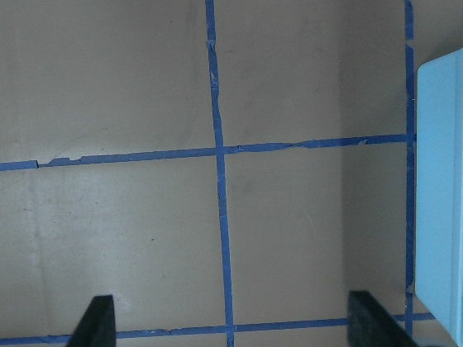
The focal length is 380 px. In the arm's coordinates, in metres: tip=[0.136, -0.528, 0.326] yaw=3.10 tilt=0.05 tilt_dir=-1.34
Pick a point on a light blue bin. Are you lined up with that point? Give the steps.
Light blue bin: pixel (440, 78)
Going straight down, the gripper lands at: (214, 192)
Error right in the picture ~ 0.254 m
Error up in the picture ~ 0.129 m
Picture right, in the arm's axes = (cos(yaw), sin(yaw)) = (cos(3.10), sin(3.10)) = (-0.999, 0.042)
Picture up, in the arm's axes = (-sin(yaw), cos(yaw)) = (-0.042, -0.999)
Move = error right * picture right + error up * picture up = 0.254 * (-0.999, 0.042) + 0.129 * (-0.042, -0.999) = (-0.259, -0.118) m
New position = tip + move = (0.136, -0.528) + (-0.259, -0.118) = (-0.123, -0.646) m
Length of the move = sqrt((-0.259)**2 + (-0.118)**2) = 0.285 m
Lined up (within 0.02 m)? 0.285 >= 0.02, so no
